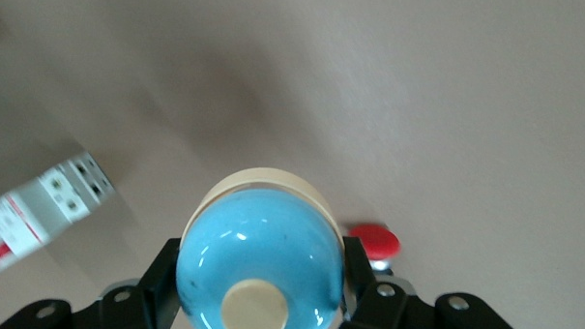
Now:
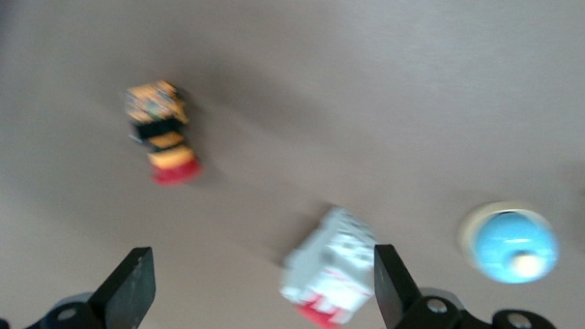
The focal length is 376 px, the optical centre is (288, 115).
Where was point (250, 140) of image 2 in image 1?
[10, 41]
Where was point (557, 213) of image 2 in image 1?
hidden
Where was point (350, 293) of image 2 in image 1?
[23, 234]
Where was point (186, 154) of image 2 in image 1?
out of view
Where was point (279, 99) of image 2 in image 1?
[56, 7]
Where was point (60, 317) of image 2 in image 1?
on the gripper
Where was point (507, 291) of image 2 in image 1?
hidden
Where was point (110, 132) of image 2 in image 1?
out of view
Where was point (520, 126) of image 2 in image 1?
[293, 129]
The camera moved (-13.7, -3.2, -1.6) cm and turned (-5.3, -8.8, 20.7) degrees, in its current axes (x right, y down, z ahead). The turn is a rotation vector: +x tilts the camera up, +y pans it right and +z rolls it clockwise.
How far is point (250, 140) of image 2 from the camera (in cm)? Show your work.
In image 1: (10, 41)
Lens distortion: small
Without the rotation = (10, 41) rotated by (5.3, 8.8, -20.7) degrees = (75, 99)
Disparity in x = 75 - 250 = -175 px
Pixels from centre = 75 - 288 = -213 px
Depth = (focal length * move right - pixels from centre * move ahead) / disparity = (376 * (-13.7) - (-213) * (-1.6)) / (-175) = (-5151.2 - 340.8) / (-175) = -5492 / (-175) = 31.4 cm
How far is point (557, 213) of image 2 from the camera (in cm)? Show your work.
In image 1: hidden, so can't triangulate
Depth ~ 30.9 cm
